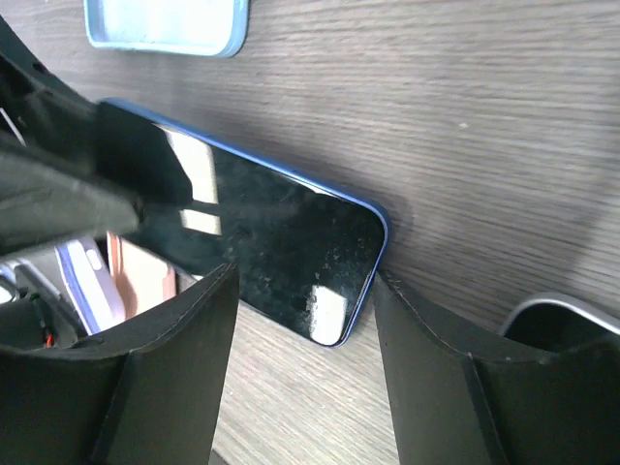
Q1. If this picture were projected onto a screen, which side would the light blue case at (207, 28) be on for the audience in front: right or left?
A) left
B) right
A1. A

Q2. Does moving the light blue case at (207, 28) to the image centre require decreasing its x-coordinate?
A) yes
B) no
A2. B

